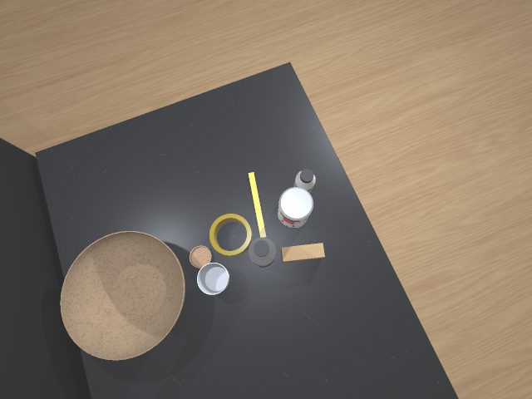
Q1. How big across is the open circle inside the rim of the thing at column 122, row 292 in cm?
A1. 25.1 centimeters

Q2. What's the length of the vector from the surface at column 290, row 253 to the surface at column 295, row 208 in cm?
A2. 11.0 centimeters

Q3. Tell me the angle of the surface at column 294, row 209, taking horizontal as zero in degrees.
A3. 0°

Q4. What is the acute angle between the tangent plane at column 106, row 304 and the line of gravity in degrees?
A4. 55°

